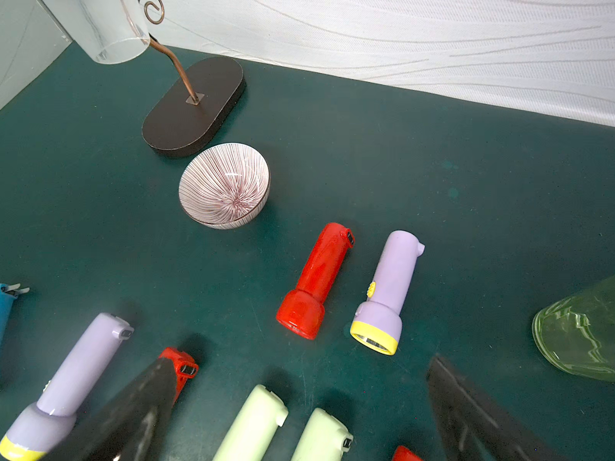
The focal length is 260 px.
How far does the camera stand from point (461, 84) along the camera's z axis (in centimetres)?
43.2

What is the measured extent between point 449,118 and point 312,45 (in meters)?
0.27

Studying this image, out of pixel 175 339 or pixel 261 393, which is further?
pixel 175 339

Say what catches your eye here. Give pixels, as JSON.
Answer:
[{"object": "green glass", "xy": [597, 331]}, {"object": "glass stand", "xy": [195, 108]}]

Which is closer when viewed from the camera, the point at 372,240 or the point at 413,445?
the point at 413,445

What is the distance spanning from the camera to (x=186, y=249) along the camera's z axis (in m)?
0.34

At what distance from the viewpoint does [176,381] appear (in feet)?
0.29

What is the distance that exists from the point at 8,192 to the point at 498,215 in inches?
28.98

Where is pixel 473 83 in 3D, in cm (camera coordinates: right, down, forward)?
(26.5, -22.1, 42.4)

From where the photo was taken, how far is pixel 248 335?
29.3 centimetres

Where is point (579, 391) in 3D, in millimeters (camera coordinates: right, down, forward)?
(259, 144, 261)

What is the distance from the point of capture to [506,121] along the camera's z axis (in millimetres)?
414

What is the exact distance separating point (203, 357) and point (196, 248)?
0.13 meters

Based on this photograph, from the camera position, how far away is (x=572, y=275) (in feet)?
1.01

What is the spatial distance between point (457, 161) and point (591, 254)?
17.8 cm

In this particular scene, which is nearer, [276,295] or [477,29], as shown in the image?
[276,295]

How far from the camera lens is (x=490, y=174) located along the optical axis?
1.222 ft

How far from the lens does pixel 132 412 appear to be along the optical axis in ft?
0.22
